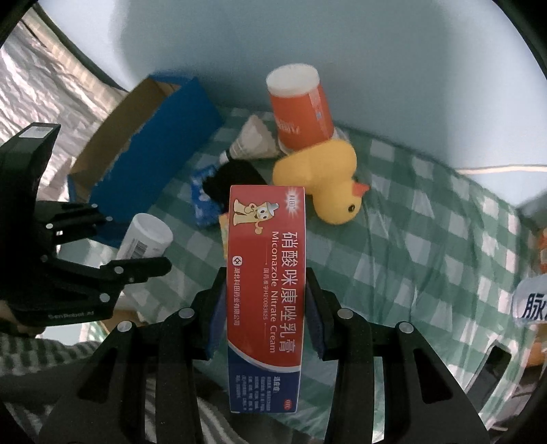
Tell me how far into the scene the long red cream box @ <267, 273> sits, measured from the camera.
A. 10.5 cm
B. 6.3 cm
A
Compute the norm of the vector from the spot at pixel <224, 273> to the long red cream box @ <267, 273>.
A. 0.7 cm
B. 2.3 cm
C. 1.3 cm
B
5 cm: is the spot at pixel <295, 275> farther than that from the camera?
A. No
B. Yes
B
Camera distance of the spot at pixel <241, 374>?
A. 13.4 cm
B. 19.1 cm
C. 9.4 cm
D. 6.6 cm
C
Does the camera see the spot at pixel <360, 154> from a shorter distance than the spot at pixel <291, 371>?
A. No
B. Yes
A
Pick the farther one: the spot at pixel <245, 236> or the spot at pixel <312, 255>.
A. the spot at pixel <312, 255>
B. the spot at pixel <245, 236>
A
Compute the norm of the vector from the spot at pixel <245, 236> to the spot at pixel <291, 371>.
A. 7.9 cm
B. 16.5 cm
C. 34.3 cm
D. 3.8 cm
A
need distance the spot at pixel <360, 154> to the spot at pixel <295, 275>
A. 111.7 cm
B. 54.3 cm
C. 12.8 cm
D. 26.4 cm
D
